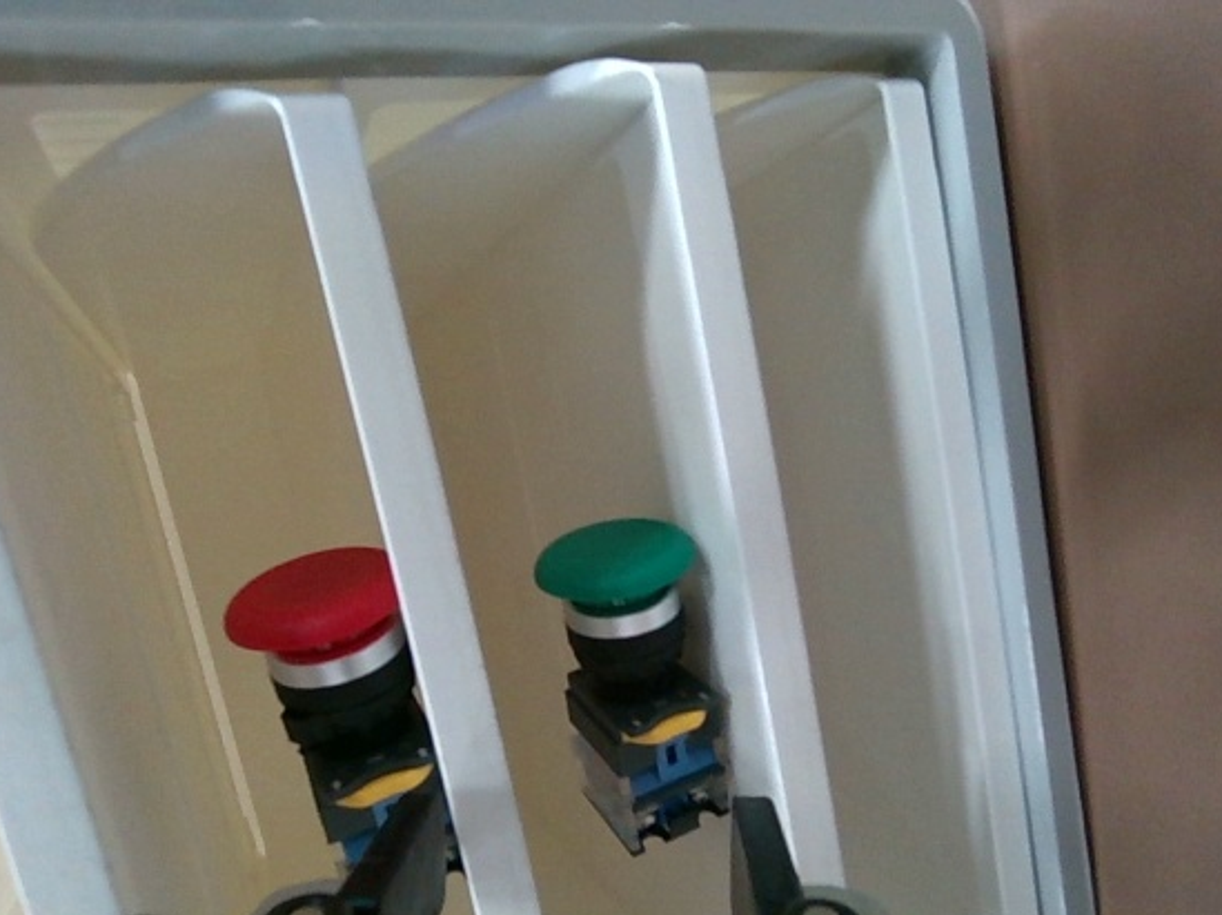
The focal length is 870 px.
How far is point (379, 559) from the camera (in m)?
0.18
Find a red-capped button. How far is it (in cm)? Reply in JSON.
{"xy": [326, 602], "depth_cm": 17.0}
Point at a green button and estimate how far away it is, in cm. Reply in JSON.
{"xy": [613, 566], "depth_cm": 20.1}
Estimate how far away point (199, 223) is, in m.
0.20
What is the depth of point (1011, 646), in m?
0.22
